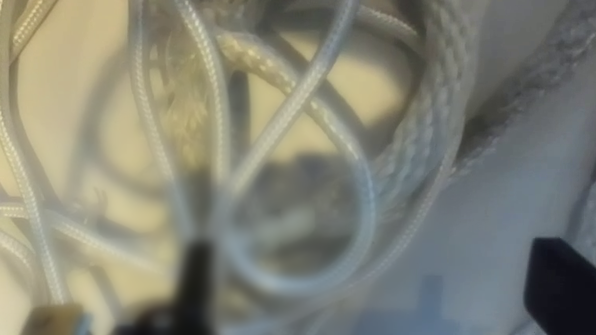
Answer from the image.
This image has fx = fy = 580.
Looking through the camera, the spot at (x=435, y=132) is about 20 centimetres away.
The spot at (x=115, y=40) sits 22 centimetres from the camera.
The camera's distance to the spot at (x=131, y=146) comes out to 23 centimetres.
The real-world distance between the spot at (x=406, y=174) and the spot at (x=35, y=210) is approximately 15 centimetres.
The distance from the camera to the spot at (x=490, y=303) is 23 centimetres.
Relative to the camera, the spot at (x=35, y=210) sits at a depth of 23 centimetres.
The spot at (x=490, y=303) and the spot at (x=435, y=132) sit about 8 centimetres from each other.
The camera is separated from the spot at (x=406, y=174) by 20 centimetres.
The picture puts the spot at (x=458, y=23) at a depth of 20 centimetres.
